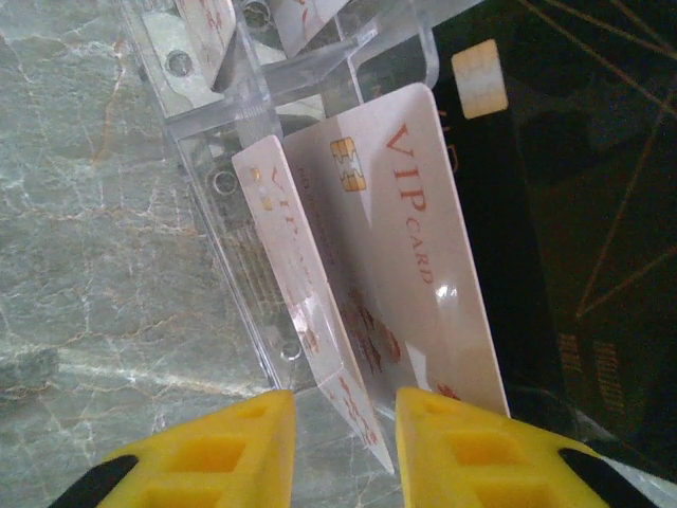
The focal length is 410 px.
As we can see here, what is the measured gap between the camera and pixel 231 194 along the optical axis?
0.432 ft

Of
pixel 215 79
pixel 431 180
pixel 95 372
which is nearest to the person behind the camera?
pixel 431 180

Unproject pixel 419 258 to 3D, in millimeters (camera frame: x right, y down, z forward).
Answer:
(15, 2, 78)

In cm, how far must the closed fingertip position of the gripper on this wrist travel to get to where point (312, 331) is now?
2.5

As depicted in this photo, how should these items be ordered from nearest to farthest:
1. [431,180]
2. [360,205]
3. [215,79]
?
[431,180], [360,205], [215,79]

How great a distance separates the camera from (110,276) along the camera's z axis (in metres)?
0.13

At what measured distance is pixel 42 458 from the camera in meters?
0.14

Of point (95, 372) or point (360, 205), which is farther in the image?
point (95, 372)

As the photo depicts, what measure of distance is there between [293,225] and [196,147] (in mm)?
57

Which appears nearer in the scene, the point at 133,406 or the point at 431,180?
the point at 431,180

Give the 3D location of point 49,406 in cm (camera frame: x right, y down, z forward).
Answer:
(-9.9, 5.3, 13.8)

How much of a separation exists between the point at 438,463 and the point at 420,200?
42 millimetres

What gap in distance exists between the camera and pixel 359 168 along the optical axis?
8.5 cm

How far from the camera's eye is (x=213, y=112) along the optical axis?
0.13 m

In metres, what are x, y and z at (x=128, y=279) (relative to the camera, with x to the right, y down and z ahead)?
(-0.070, 0.010, 0.133)

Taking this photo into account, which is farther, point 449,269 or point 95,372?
point 95,372

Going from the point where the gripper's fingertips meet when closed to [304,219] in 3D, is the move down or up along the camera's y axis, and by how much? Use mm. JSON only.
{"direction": "up", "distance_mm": 41}

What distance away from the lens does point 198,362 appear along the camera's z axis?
143 mm

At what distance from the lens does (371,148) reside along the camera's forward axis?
78 millimetres

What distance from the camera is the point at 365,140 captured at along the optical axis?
0.08 metres

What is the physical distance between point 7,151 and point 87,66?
0.03 m

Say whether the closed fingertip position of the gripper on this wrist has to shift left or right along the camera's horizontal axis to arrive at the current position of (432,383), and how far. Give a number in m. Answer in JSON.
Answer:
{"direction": "right", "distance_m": 0.019}

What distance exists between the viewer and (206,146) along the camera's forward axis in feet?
0.42

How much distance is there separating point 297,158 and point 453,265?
5.8 centimetres

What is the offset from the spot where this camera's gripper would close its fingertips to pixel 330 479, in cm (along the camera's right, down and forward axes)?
(-0.5, 5.5, 6.9)

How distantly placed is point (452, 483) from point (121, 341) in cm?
12.0

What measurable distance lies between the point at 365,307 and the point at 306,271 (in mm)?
22
